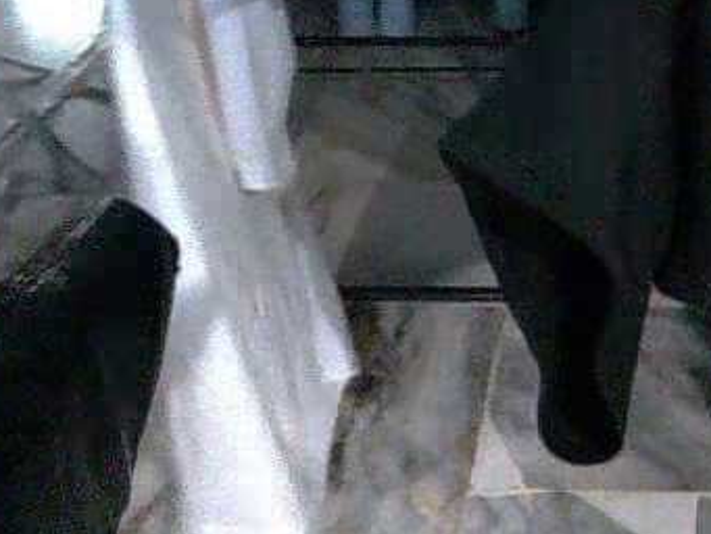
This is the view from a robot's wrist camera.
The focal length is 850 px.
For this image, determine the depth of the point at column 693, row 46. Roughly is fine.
41 centimetres
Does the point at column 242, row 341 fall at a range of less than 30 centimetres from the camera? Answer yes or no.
No
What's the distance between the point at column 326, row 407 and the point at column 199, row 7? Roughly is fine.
39 centimetres
